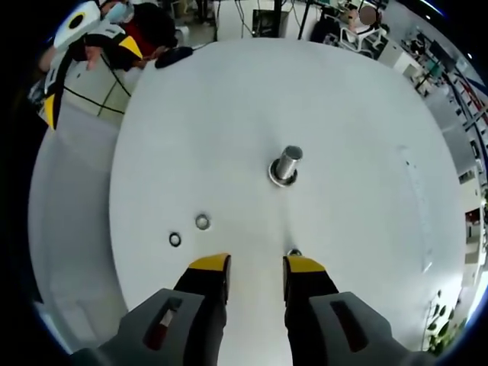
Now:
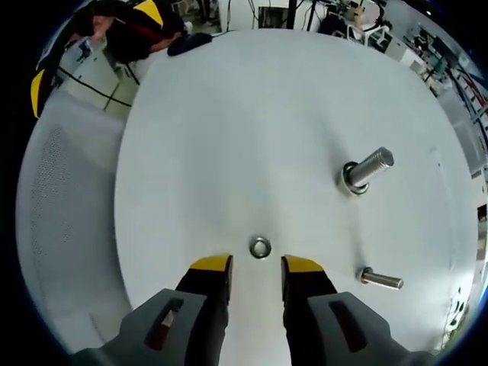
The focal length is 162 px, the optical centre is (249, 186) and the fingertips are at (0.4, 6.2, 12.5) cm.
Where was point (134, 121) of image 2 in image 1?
[126, 128]
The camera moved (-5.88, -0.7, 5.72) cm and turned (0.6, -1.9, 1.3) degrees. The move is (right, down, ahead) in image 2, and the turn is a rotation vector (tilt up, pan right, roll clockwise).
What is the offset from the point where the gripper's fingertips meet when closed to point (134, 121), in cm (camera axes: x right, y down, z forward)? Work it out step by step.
Match in image 1: (126, 128)
Lens distortion: too large to triangulate
Depth by eye ≈ 18.9 cm
Right of the camera ≈ -17.8 cm
Down from the camera ≈ -10.0 cm
Offset = (right, down, depth) - fingertips = (-17.8, -10.0, 18.9) - (0.4, 6.2, 12.5) = (-18.2, -16.2, 6.4) cm
Would closing now pinch that exact spot? no
